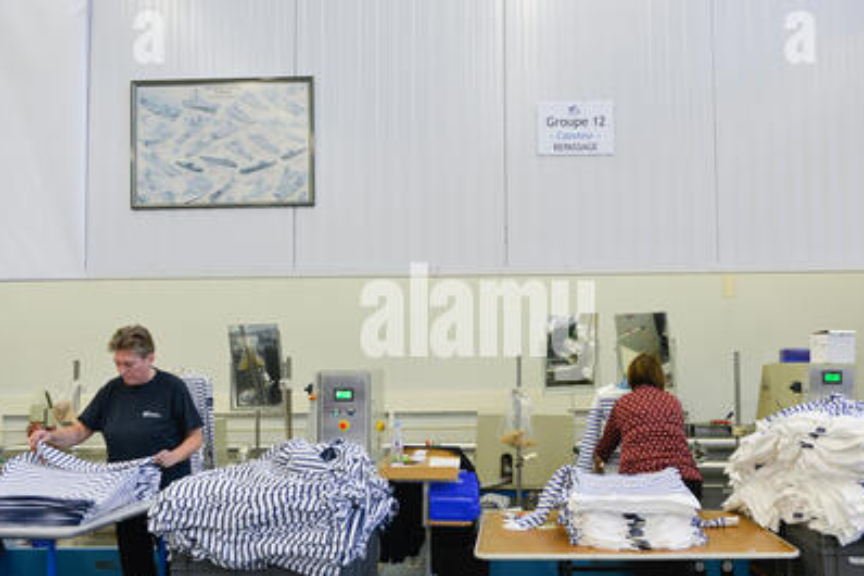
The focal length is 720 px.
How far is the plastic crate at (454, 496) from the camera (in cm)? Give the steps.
Edge pixels: (428, 494), (480, 494)
Real size ≈ 22.1 cm
Apparent size = 480 − 428 = 52 px
Distance from the camera = focal length × real size ÷ apparent size = 720 × 22.1 ÷ 52 = 306.0 cm
